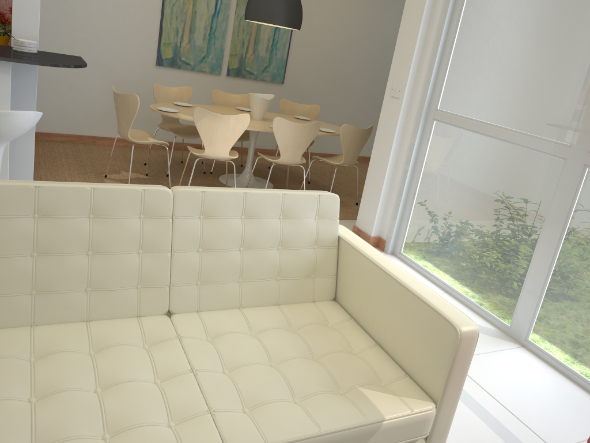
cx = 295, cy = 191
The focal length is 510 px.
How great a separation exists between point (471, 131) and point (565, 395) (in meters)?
1.79

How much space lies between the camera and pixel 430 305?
1.84 metres

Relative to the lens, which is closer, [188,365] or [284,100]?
[188,365]

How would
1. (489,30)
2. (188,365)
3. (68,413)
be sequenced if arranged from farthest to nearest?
(489,30) > (188,365) > (68,413)

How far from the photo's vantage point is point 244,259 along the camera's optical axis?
2159 millimetres

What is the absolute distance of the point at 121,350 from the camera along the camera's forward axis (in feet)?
5.76

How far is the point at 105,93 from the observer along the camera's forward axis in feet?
19.8

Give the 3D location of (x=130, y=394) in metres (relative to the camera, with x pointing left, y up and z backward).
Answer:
(0.50, -0.62, -1.56)

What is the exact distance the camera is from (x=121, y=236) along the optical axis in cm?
192

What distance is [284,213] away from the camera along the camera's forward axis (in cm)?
225

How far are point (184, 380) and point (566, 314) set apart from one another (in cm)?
236

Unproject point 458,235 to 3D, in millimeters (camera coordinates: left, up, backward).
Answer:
(-1200, -321, -3748)

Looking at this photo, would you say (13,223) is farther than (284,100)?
No

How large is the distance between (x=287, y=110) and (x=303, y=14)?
1433mm

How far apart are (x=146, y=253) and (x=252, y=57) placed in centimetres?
509

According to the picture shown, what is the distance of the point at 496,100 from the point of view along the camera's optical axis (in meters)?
3.48

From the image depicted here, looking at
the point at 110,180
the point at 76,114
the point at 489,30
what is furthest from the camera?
the point at 76,114

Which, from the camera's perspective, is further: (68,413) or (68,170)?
(68,170)

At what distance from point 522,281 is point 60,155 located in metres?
4.63

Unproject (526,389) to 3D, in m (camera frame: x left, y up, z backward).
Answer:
(-1.26, -1.07, -2.77)

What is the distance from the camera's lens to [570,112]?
3.01m

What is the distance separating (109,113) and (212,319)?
473cm

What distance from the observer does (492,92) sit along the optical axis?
3513mm
